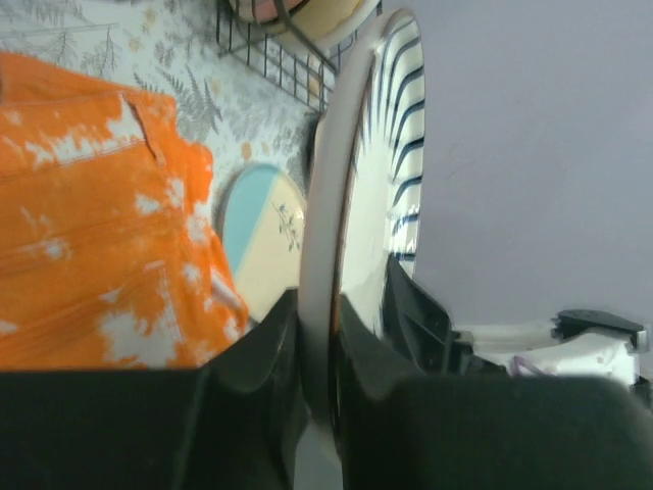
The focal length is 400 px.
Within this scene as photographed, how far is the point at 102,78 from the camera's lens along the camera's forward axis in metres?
0.329

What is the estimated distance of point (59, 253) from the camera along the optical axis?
256 millimetres

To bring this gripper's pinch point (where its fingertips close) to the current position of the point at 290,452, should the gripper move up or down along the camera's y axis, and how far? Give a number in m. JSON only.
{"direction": "down", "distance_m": 0.033}

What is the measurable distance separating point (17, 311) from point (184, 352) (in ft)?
0.463

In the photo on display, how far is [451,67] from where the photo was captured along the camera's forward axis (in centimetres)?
70.4

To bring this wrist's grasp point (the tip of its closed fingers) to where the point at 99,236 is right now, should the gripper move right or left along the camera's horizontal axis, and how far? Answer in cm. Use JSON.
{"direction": "left", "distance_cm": 15.5}

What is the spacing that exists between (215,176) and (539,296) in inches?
26.34

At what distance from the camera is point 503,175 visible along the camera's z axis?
28.93 inches

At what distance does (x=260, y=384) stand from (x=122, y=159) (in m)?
0.285

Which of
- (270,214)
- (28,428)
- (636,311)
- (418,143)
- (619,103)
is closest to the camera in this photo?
(28,428)

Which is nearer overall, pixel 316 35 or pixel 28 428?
pixel 28 428

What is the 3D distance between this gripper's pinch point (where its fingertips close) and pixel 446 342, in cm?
16.4

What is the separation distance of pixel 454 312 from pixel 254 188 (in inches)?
22.73

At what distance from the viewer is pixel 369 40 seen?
0.130m

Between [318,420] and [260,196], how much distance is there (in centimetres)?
41.6

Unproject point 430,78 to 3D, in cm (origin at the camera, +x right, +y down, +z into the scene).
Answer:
(20.3, -31.0, 72.4)

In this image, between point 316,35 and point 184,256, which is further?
point 316,35

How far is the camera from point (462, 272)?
2.750ft

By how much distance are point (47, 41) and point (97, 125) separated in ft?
0.252

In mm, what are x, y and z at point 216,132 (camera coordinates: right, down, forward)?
(-115, -132, 451)

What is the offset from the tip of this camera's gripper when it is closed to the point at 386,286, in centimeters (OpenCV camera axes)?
(4.4, 0.6, 10.3)

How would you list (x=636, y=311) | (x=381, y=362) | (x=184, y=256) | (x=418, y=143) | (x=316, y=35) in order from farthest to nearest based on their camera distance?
(x=636, y=311)
(x=316, y=35)
(x=184, y=256)
(x=418, y=143)
(x=381, y=362)

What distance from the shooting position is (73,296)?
10.40 inches

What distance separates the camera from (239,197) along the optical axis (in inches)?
18.47

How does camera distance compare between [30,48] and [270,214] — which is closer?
[30,48]

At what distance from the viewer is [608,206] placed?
67.8cm

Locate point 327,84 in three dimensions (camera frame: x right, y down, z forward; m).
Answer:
(0.015, -0.297, 0.720)
